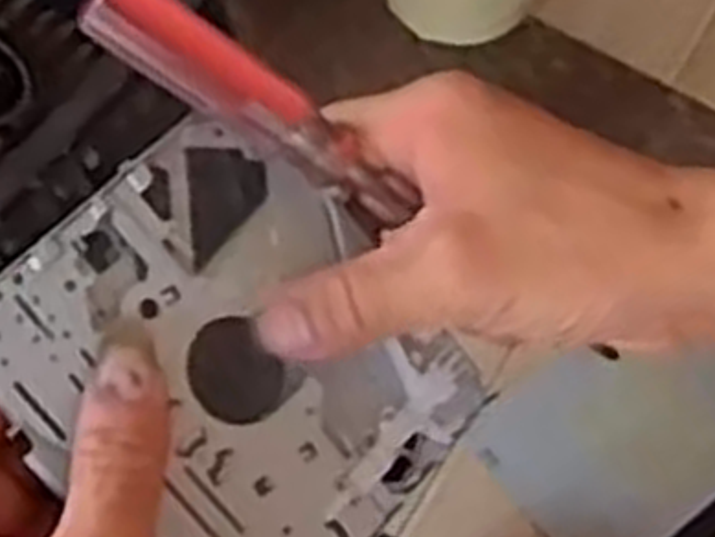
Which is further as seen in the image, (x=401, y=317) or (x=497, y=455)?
(x=497, y=455)

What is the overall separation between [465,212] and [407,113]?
0.038 meters

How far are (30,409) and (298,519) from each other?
8.1 centimetres

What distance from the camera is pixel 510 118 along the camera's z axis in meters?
0.396

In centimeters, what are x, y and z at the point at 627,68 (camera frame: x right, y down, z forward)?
(18.1, -13.3, 95.8)

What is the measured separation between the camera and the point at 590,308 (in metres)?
0.382

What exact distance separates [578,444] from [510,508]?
59 millimetres

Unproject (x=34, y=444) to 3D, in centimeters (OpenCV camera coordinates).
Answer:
(-8.5, 4.6, 37.6)

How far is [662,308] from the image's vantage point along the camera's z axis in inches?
15.08

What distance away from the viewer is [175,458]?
387 mm

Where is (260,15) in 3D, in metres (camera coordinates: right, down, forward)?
(-0.070, -0.182, 1.041)

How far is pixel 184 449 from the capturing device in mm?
389

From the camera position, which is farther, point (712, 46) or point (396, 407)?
point (712, 46)

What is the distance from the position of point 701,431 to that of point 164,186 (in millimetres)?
547

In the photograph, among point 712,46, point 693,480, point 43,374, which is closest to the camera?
point 43,374

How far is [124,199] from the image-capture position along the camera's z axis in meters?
0.392

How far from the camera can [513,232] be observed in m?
0.380

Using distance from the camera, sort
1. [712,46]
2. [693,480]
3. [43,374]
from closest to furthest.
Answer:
1. [43,374]
2. [693,480]
3. [712,46]

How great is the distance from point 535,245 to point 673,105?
59.8 cm

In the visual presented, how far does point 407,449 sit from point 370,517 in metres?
0.026

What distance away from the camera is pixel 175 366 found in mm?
389

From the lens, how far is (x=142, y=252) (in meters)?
0.393
